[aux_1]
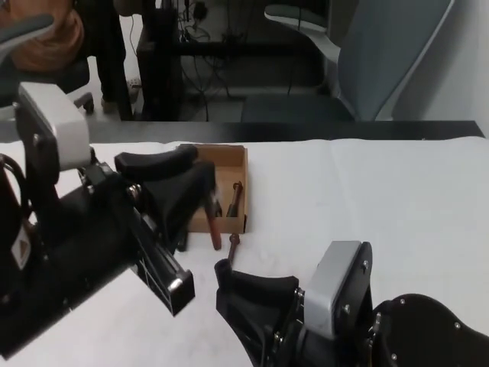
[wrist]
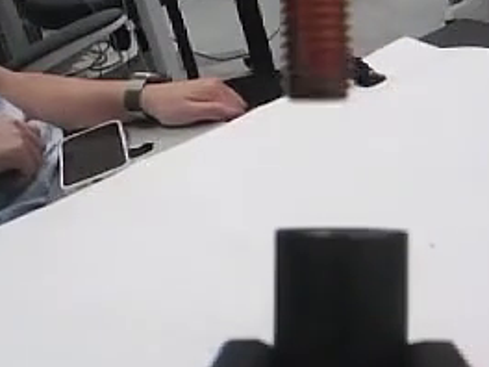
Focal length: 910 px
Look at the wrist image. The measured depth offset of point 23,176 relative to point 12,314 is 19.8 inches.
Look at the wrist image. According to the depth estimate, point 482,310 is 17.7 inches from the camera.
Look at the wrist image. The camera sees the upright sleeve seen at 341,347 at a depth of 4.4 inches.
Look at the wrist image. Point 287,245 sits 4.7 inches from the camera.
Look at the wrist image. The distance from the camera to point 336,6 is 4.5 inches.
